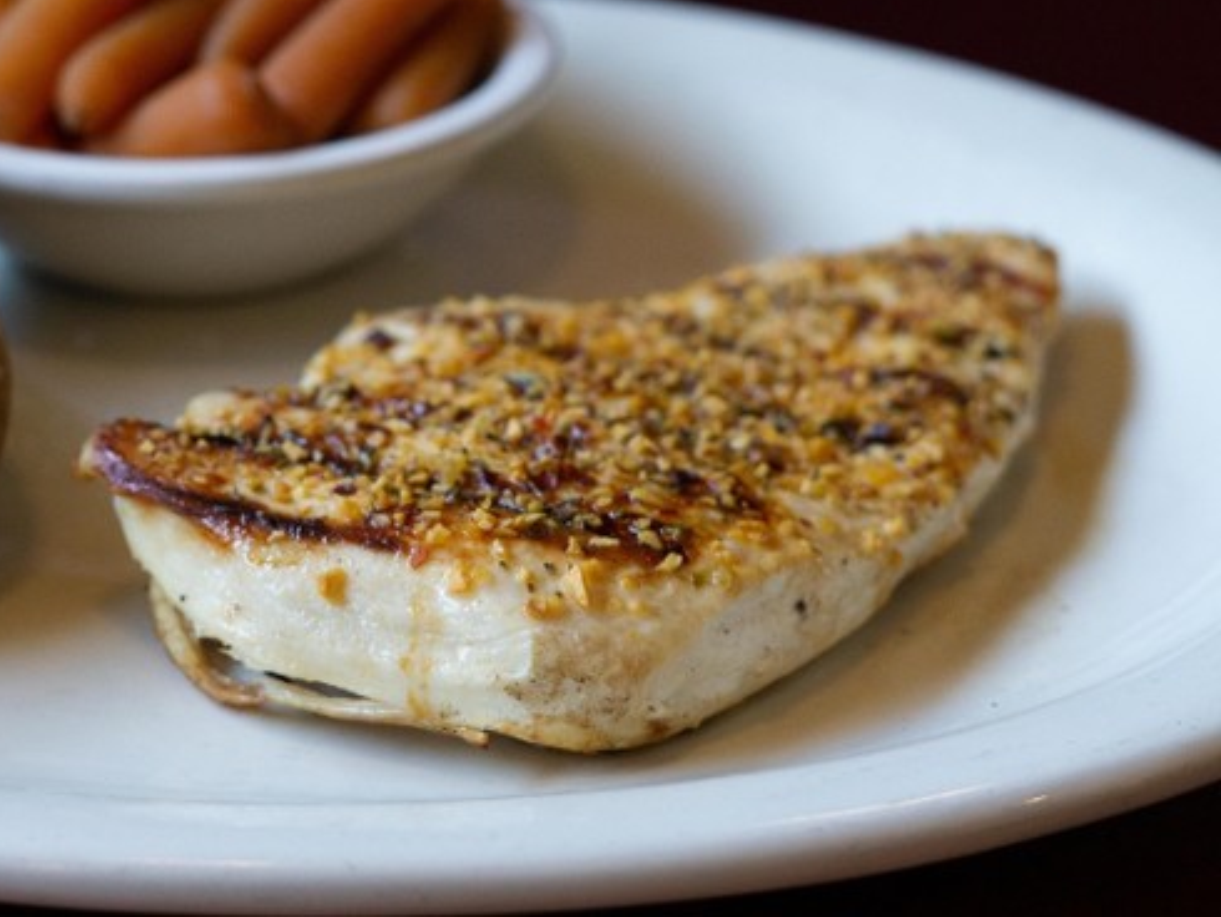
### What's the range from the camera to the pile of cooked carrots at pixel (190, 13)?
52.5 cm.

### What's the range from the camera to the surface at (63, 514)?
45.5 cm.

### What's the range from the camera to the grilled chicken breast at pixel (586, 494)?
40.8 cm.

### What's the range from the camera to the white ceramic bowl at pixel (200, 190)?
48.9 cm.

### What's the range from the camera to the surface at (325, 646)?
39.7 cm.

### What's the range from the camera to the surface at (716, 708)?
39.9 cm.

